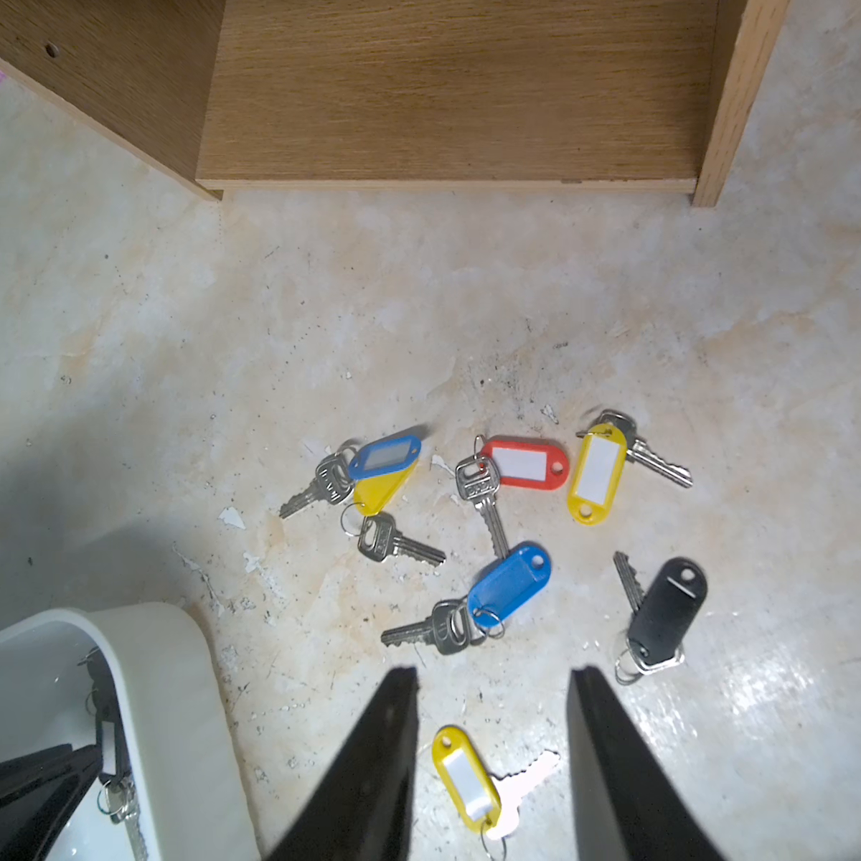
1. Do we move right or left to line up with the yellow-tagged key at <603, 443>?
right
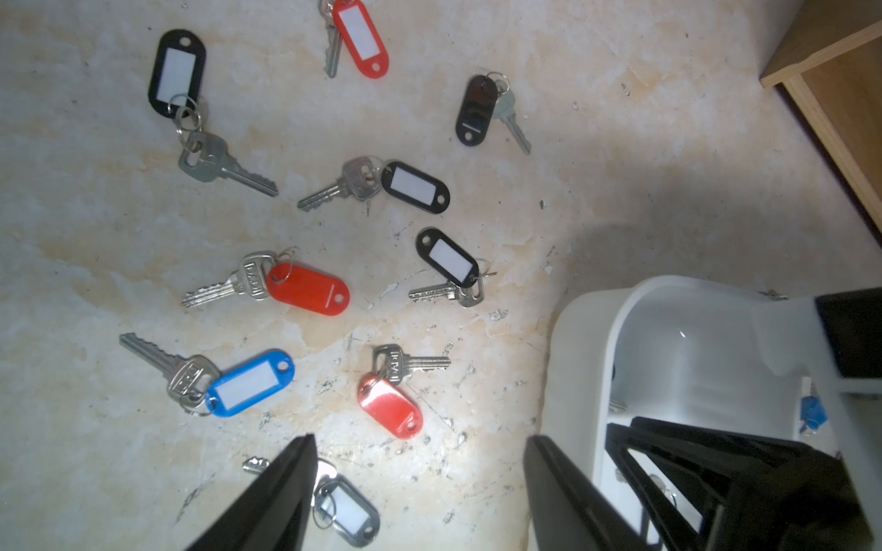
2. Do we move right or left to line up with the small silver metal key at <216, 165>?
left
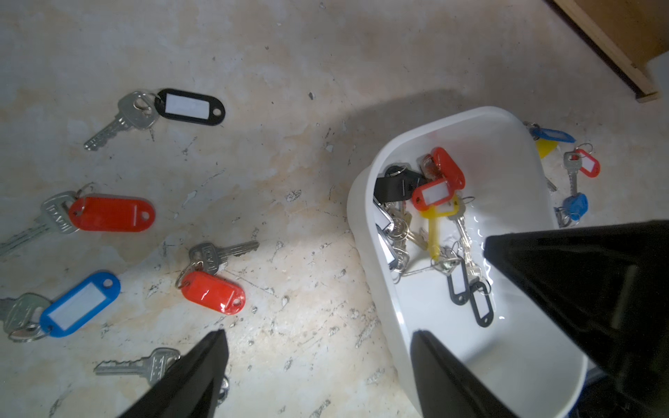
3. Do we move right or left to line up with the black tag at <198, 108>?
left
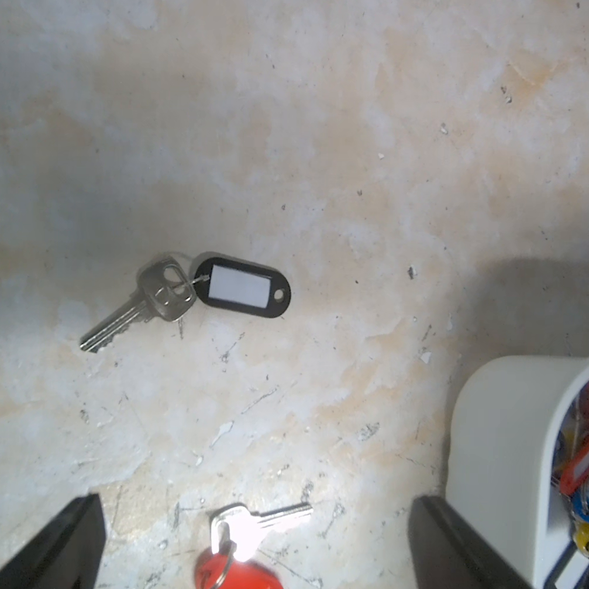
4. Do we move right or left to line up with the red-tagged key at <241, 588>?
left
